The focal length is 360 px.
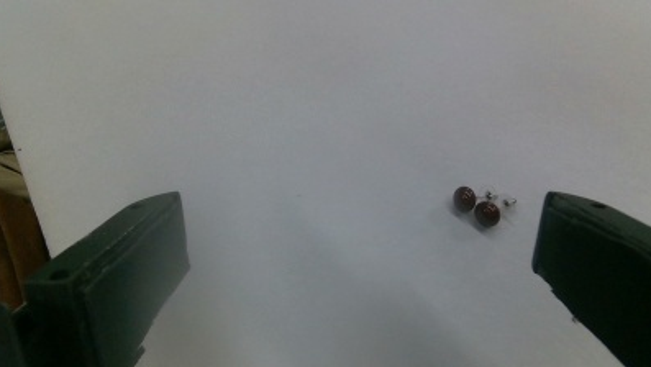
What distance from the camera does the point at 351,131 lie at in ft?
0.633

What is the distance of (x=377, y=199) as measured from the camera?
170mm

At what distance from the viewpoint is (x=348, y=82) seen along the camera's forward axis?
21.5 centimetres

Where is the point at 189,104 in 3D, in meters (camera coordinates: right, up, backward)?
(-0.080, 0.047, -0.210)

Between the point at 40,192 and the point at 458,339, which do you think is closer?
the point at 458,339

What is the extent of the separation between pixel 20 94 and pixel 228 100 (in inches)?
5.21

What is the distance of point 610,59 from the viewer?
22.0 cm

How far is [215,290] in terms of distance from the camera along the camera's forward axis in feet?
0.489

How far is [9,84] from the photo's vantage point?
0.740 feet

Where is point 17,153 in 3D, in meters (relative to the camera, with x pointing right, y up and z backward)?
(-0.168, 0.017, -0.194)

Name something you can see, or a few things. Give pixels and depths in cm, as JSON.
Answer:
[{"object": "studs", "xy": [476, 207], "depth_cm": 16.1}]

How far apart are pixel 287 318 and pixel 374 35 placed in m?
0.188

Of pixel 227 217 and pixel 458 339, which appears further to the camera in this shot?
pixel 227 217

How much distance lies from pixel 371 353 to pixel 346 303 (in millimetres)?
20

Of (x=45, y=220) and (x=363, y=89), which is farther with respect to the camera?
(x=363, y=89)

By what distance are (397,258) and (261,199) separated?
6.9 cm

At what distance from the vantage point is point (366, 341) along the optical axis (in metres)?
0.136

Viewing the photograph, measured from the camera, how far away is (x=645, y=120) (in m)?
0.192
